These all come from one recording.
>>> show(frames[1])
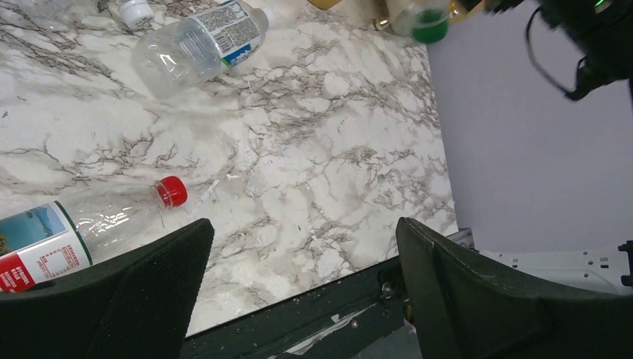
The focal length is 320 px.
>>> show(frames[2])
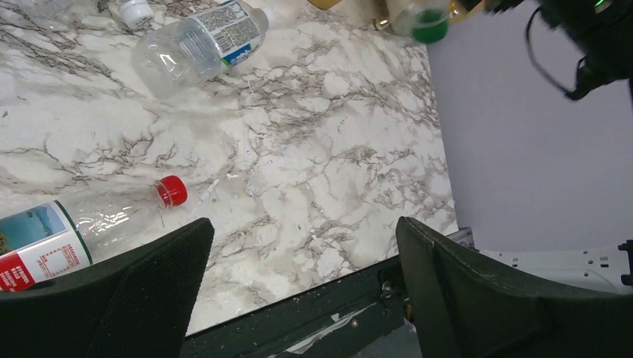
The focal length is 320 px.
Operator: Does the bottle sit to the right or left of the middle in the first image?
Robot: left
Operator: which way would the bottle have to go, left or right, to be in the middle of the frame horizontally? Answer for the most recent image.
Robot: right
